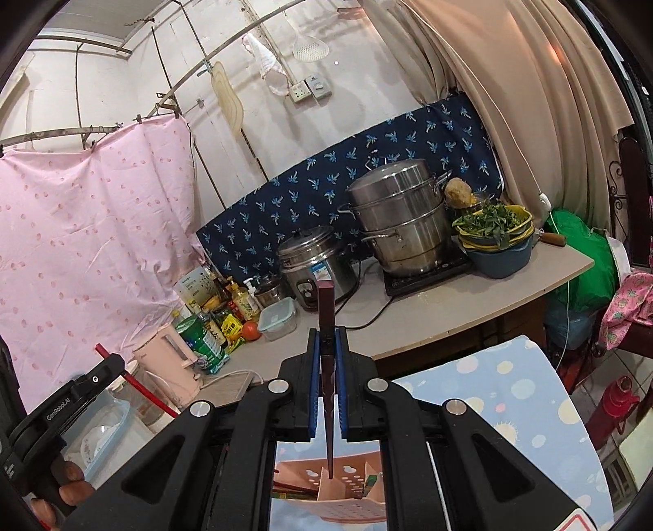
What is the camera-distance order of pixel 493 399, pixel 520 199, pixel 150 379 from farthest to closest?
pixel 520 199, pixel 150 379, pixel 493 399

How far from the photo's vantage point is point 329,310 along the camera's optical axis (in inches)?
4.23

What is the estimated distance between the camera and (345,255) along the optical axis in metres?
0.915

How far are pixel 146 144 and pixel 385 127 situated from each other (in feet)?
3.553

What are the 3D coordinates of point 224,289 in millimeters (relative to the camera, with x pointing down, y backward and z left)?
(70, -1123, 491)

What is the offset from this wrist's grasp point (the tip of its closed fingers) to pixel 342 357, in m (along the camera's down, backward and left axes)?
(-0.003, 0.032, -0.005)

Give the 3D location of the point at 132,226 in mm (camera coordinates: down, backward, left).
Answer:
(-205, -833, 841)

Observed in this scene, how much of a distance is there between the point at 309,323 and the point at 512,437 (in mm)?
716

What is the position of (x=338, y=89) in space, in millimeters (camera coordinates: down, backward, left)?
(-841, -924, -44)

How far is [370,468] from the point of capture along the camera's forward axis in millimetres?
250

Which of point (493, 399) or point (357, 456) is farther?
point (493, 399)

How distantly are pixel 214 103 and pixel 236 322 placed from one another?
1105mm

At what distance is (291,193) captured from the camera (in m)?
1.037

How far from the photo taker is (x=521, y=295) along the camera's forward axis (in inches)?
18.94

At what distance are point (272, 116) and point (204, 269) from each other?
2.769 feet

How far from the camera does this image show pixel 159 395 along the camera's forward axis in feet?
1.937

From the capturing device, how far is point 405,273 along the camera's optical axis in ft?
2.469

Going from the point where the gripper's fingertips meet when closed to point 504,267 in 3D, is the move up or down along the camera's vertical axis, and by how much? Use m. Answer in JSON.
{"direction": "up", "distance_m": 0.056}

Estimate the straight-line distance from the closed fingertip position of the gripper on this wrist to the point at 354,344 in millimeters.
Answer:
553

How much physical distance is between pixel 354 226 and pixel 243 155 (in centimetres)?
65.2

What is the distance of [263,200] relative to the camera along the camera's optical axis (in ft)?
3.503

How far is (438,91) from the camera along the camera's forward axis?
2.557 feet

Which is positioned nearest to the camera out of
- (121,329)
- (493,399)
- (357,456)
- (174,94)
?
(357,456)

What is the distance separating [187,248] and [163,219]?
0.200m

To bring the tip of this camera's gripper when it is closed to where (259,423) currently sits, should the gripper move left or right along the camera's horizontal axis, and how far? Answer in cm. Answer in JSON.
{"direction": "left", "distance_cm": 2.0}

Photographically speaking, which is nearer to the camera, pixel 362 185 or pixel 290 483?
pixel 290 483

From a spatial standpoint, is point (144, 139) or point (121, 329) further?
point (144, 139)
